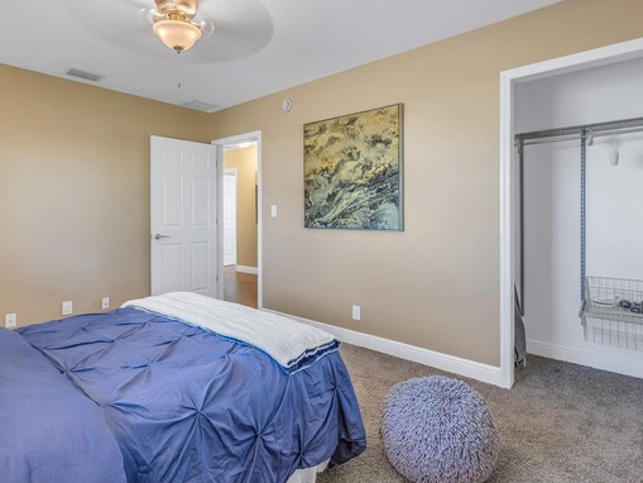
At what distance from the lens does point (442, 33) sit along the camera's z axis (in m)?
2.83

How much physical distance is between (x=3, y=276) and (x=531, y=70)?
4406 millimetres

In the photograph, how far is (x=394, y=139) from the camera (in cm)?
320

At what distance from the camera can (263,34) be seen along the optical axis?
275cm

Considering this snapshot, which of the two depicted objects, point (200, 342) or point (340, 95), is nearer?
point (200, 342)

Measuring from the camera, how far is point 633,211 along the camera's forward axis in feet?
9.39

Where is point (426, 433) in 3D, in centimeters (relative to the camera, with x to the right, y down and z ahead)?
(45, 82, 170)

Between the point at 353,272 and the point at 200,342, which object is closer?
the point at 200,342

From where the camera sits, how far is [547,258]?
3271mm

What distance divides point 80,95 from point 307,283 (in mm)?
2902

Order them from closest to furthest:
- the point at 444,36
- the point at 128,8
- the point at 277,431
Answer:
1. the point at 277,431
2. the point at 128,8
3. the point at 444,36

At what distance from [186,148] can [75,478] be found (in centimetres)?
408

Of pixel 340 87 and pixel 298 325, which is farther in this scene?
pixel 340 87

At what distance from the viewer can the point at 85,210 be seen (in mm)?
3816

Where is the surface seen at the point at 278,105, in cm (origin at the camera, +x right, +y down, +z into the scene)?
(-46, -144, 410)

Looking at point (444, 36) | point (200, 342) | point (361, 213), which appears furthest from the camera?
point (361, 213)

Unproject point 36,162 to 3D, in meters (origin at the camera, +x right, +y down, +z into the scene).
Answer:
(-2.59, -0.72, 3.48)

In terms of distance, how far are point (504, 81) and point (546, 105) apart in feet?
2.60

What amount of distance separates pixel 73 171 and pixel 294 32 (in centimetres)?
255

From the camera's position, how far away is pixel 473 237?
2.83 m

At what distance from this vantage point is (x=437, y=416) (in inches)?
67.3

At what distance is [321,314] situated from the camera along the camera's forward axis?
12.6 ft

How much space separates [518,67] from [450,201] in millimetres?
983
